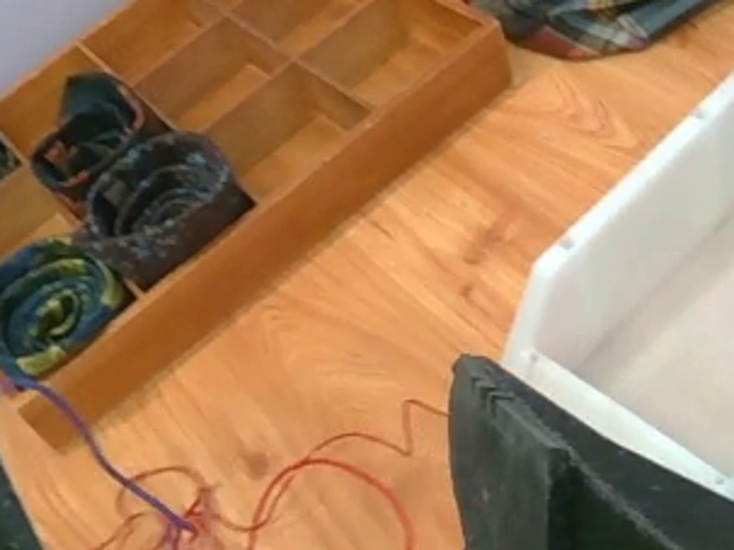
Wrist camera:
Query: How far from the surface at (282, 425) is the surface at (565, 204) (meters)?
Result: Roughly 0.19 meters
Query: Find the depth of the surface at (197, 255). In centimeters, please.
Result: Roughly 56 centimeters
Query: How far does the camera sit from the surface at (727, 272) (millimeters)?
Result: Roughly 518 millimeters
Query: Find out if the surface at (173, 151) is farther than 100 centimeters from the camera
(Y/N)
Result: N
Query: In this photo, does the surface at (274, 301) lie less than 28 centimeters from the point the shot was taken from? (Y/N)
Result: N
